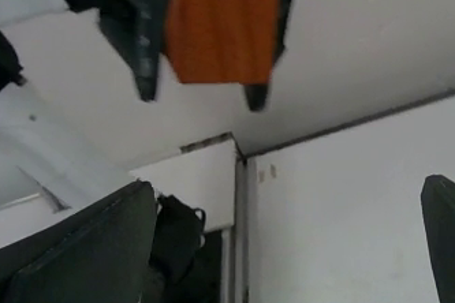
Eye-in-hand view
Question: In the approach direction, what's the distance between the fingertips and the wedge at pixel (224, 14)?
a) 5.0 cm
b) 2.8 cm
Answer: a) 5.0 cm

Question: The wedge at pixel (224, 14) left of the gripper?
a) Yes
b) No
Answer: a) Yes

